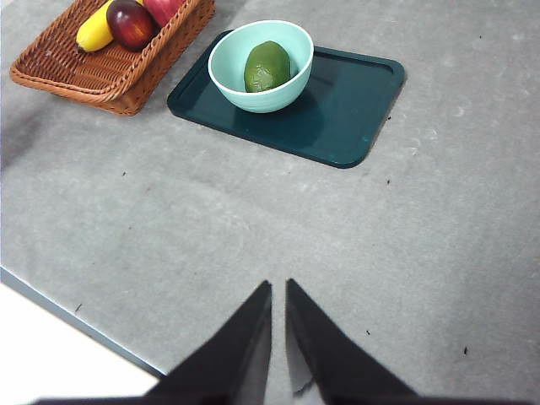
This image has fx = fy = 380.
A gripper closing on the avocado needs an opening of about 51 millimeters.
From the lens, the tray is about 442 millimeters away.
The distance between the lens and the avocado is 424 millimeters.
